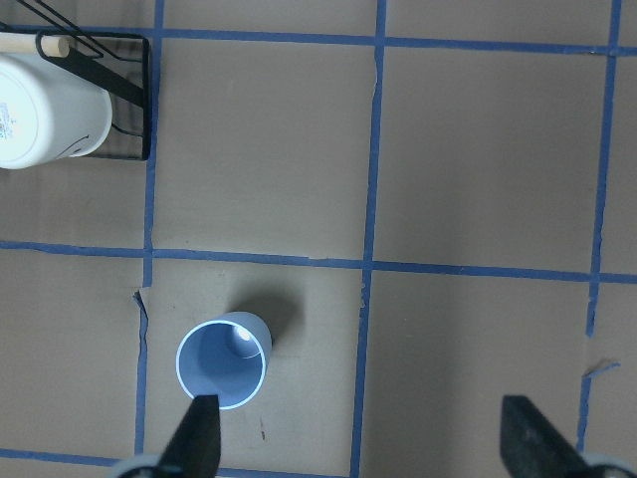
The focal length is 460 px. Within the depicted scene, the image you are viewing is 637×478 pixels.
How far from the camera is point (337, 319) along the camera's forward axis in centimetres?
50.1

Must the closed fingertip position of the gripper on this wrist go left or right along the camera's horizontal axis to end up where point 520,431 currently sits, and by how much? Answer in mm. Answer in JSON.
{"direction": "right", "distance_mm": 44}

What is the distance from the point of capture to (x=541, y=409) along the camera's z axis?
1.622 ft

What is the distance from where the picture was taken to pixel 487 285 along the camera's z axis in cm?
49.2

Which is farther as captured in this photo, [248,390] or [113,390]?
[113,390]

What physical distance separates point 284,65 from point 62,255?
32.0 cm

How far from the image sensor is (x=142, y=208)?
19.87 inches

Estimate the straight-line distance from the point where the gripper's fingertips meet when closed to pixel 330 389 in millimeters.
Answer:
359

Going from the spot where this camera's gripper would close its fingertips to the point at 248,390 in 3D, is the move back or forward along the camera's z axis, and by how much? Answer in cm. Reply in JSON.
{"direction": "forward", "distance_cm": 26.1}

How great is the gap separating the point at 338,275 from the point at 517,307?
0.632 feet

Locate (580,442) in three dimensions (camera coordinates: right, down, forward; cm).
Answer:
(27.9, 21.7, 49.4)

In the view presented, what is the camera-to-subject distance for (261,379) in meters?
0.401

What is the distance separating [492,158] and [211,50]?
321mm

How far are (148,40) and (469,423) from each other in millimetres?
539

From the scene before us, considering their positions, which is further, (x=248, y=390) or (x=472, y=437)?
(x=472, y=437)

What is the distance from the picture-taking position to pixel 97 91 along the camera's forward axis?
40.5cm

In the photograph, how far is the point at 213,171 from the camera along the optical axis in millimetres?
500

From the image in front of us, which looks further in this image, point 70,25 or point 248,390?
point 70,25

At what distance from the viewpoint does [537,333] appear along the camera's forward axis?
0.492 metres

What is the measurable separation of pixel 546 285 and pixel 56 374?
1.792 feet

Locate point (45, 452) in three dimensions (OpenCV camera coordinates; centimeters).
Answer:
(-31.1, 23.9, 51.8)

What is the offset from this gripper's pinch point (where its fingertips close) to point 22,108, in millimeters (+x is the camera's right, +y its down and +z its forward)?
(-235, -156, 183)

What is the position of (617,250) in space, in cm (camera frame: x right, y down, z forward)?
(31.3, 1.0, 48.5)

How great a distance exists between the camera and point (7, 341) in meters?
0.516

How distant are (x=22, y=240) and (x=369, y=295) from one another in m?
0.389
